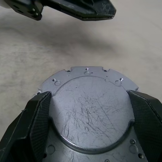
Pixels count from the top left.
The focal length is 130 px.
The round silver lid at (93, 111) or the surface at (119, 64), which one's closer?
The round silver lid at (93, 111) is nearer.
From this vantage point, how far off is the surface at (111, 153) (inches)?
3.1 in or so.
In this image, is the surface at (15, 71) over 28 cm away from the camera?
No
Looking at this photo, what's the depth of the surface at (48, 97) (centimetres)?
Looks like 9.2 cm.
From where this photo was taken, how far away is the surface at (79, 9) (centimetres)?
Its depth is about 11.7 cm.
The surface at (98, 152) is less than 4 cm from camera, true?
No
